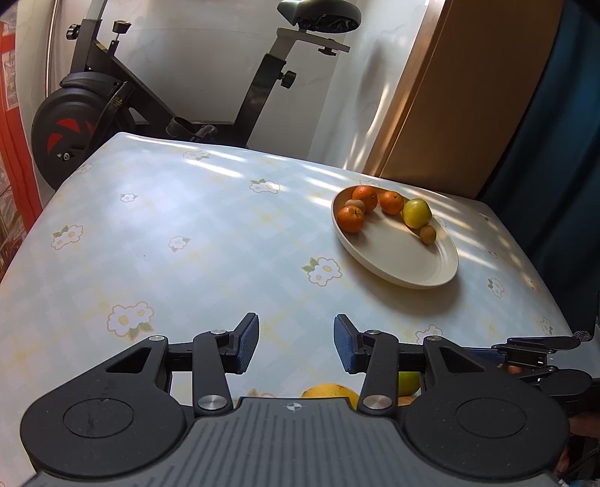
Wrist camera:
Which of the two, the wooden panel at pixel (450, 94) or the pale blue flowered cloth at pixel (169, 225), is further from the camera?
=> wooden panel
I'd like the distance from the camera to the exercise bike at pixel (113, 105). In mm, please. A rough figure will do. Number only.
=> 594
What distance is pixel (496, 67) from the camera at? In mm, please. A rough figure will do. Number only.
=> 363
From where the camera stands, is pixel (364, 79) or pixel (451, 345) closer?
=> pixel (451, 345)
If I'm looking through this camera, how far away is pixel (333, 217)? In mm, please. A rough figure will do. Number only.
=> 340
